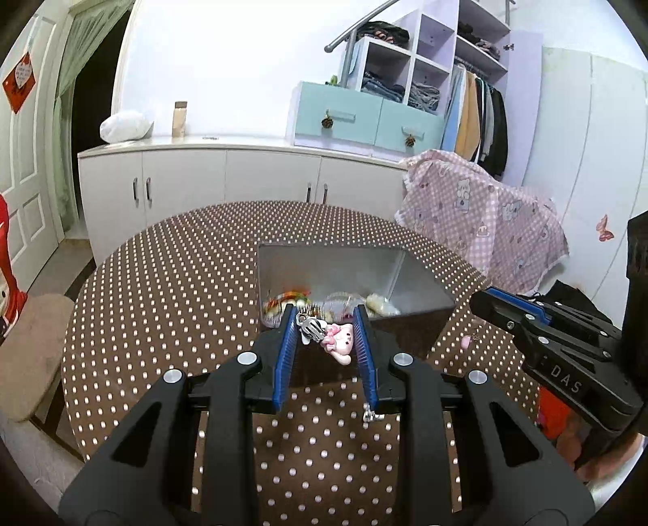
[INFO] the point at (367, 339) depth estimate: 89 millimeters.
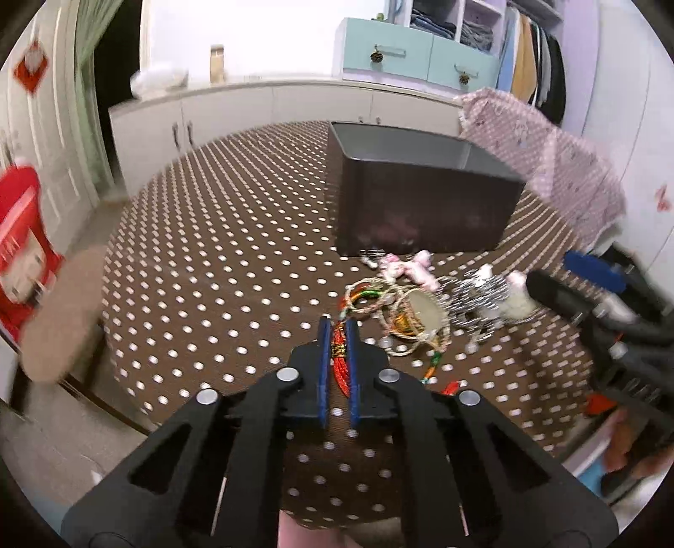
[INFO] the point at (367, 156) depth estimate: 219 millimeters.
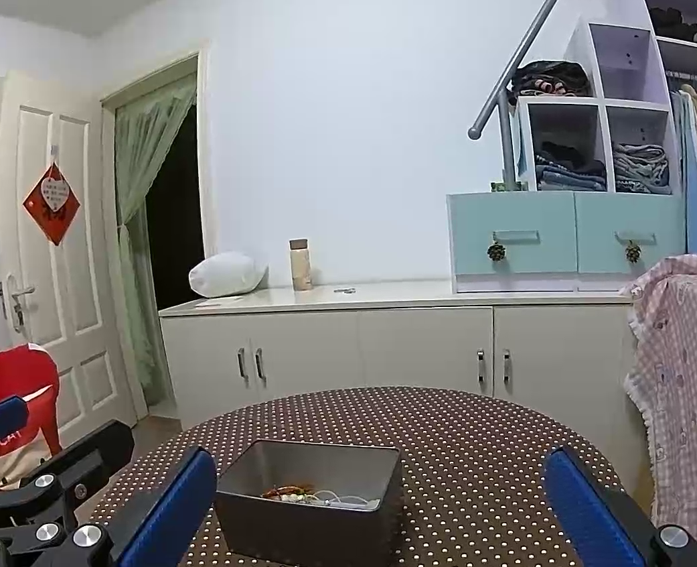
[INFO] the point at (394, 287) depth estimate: 1433 millimeters.
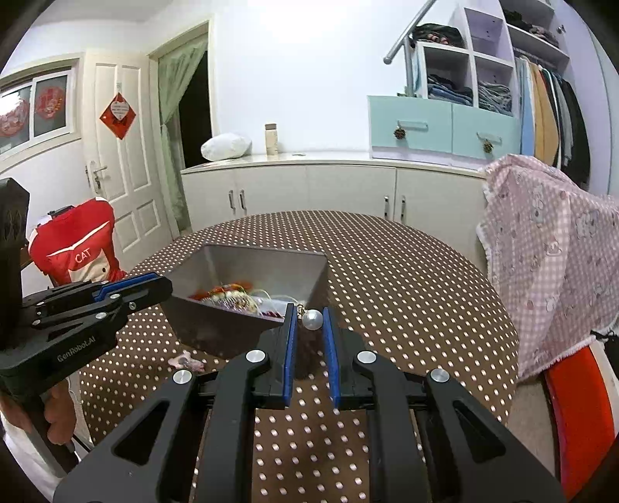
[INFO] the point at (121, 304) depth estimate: 104 millimeters.
